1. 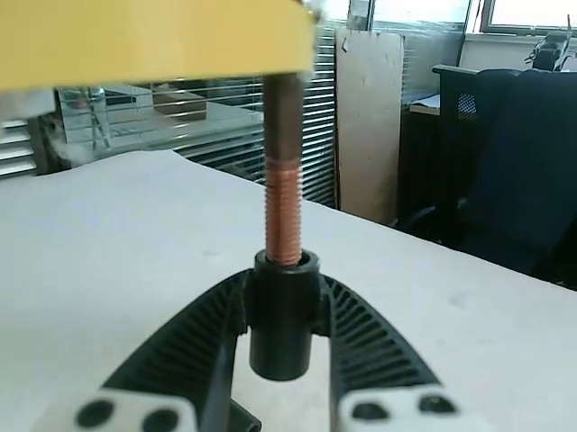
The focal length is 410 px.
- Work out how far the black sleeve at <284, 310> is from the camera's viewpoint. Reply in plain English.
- 122 millimetres, roughly.
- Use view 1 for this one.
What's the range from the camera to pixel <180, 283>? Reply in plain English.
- It's roughly 400 millimetres from the lens.
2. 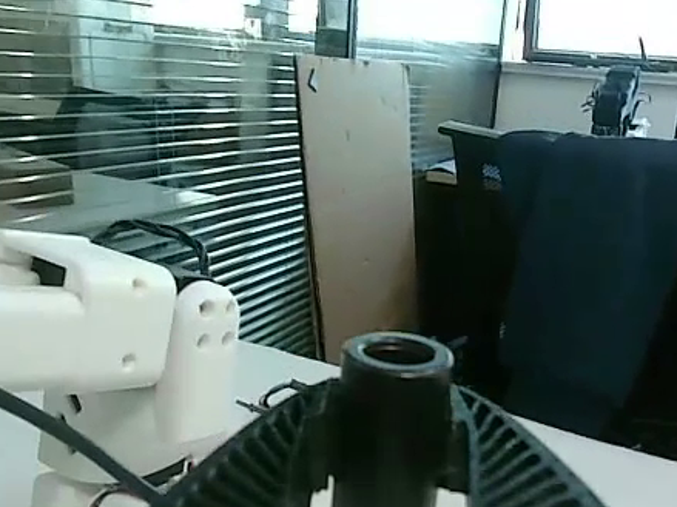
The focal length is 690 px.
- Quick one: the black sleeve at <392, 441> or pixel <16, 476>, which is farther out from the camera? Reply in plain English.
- Pixel <16, 476>, I'd say.
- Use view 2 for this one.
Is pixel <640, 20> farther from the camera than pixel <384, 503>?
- yep
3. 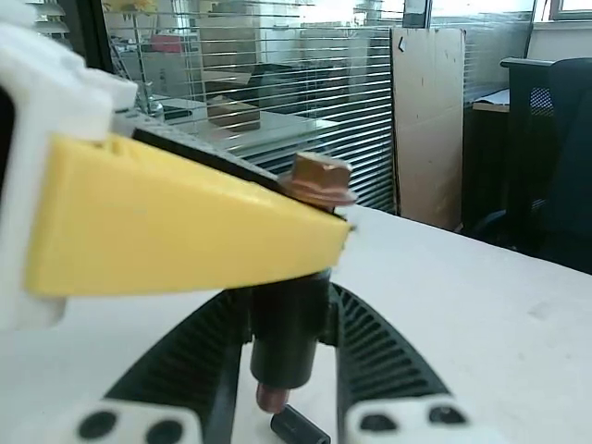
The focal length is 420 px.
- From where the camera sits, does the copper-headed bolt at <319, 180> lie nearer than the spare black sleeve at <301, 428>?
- yep
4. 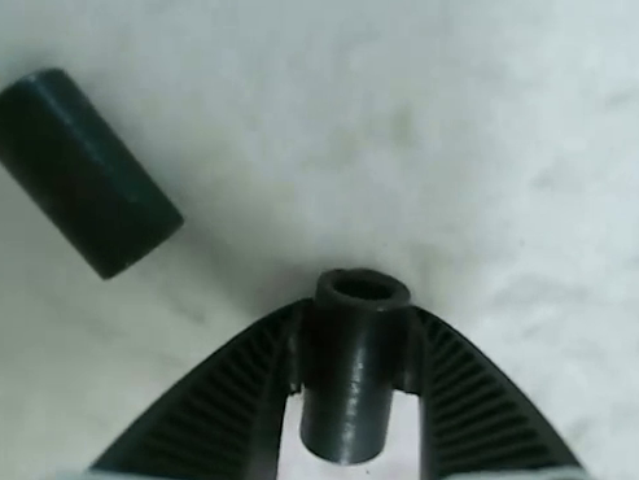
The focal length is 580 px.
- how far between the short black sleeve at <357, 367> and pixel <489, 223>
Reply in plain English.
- roughly 43 millimetres
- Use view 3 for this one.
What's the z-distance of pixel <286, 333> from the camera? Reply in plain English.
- Its depth is about 123 millimetres.
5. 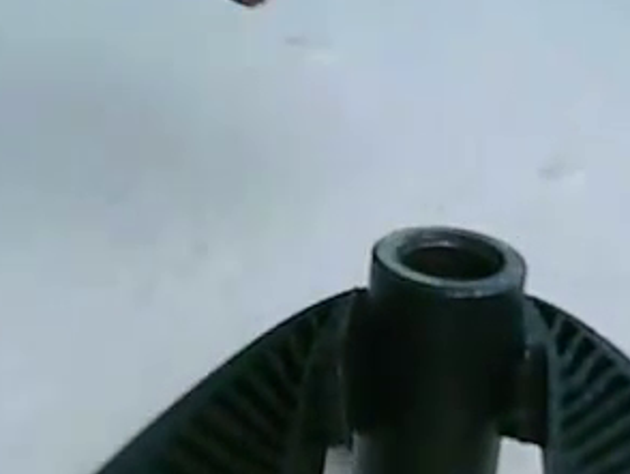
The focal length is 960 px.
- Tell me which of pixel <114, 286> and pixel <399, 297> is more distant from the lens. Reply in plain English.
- It's pixel <114, 286>.
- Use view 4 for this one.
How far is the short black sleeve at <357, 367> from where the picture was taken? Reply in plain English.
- That's 119 millimetres.
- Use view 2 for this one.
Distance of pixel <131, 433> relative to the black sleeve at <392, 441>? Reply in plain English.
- Somewhere around 185 millimetres.
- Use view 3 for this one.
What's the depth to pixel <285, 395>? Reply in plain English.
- The camera is 132 millimetres from pixel <285, 395>.
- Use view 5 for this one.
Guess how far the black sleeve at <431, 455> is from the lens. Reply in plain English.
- 126 millimetres, roughly.
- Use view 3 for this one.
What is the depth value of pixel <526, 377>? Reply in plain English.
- Roughly 316 millimetres from the viewpoint.
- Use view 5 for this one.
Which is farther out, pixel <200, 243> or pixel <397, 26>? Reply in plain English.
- Looks like pixel <397, 26>.
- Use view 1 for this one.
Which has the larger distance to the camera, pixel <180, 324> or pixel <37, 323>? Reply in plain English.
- Pixel <37, 323> is the farther one.
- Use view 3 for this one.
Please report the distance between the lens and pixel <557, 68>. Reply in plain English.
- That's 582 millimetres.
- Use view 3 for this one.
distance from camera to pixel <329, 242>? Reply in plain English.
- About 113 millimetres.
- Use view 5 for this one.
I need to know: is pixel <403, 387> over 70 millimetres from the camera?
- yep
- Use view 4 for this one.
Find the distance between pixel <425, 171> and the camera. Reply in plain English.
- I'd estimate 123 millimetres.
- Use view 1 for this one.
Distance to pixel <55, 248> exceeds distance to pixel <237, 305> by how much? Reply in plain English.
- Something like 328 millimetres.
